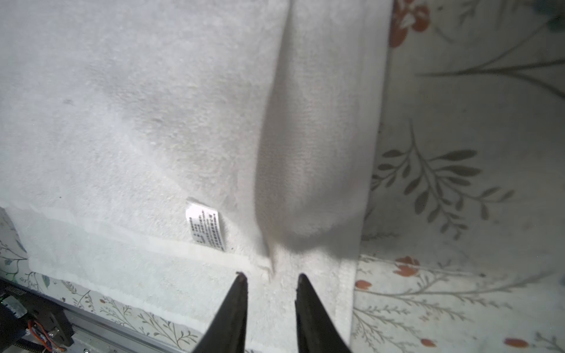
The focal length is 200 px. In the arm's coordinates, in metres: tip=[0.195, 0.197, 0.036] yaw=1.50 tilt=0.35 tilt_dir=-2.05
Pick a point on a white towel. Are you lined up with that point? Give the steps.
White towel: pixel (216, 103)
Spot straight below the gripper: (285, 246)
Error right in the picture ~ -0.035 m
Error up in the picture ~ 0.077 m
Picture right, in the arm's axes = (cos(yaw), sin(yaw)) = (cos(1.50), sin(1.50)) = (0.071, 0.997)
Picture up, in the arm's axes = (-sin(yaw), cos(yaw)) = (-0.997, 0.071)
Move = error right * picture right + error up * picture up = -0.035 * (0.071, 0.997) + 0.077 * (-0.997, 0.071) = (-0.079, -0.029) m
Goal = tip + move = (0.195, 0.197) + (-0.079, -0.029) = (0.116, 0.168) m
Distance to move = sqrt((-0.079)**2 + (-0.029)**2) = 0.084 m
Lined up (within 0.02 m)? 0.084 >= 0.02, so no
